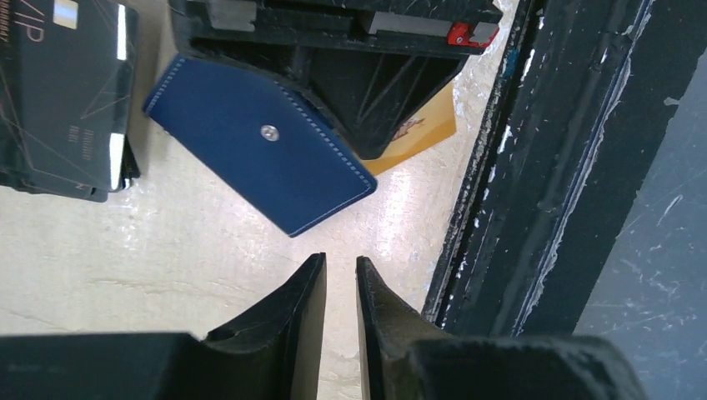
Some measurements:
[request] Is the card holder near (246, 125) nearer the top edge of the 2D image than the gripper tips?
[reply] Yes
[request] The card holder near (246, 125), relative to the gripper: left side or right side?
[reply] Left
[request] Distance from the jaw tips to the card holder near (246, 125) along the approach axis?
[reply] ~5.7 centimeters
